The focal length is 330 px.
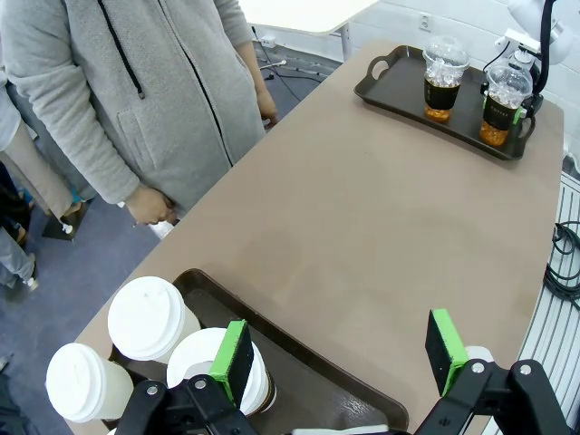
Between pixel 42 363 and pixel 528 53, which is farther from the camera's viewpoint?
pixel 42 363

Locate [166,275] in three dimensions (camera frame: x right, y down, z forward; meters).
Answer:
(-0.206, 0.089, 0.518)

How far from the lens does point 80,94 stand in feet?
1.45

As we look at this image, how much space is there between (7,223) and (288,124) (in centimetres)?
233.0

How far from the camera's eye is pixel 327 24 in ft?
3.14

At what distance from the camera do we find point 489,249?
17.98 inches

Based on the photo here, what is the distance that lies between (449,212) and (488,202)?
0.273 ft

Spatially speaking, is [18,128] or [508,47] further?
[18,128]

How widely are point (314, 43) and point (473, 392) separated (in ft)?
9.41

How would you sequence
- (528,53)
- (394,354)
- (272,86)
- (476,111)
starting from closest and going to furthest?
(394,354) → (528,53) → (476,111) → (272,86)

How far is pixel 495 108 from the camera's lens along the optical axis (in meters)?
0.48

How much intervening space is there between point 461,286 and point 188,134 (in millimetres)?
544

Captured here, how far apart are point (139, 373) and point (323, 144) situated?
0.52 metres

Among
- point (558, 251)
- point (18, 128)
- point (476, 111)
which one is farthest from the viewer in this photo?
point (18, 128)

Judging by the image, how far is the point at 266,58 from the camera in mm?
2619

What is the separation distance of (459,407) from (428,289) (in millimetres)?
399

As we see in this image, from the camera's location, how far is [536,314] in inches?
19.81

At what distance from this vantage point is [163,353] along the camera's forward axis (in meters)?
0.30

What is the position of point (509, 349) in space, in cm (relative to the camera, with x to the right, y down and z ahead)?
(31.3, 18.0, 36.9)

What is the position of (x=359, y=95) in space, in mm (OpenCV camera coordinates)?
(149, -271, 658)

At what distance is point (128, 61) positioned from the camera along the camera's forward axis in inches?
17.84

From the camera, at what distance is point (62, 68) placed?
15.51 inches

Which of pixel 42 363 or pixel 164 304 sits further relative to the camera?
pixel 42 363
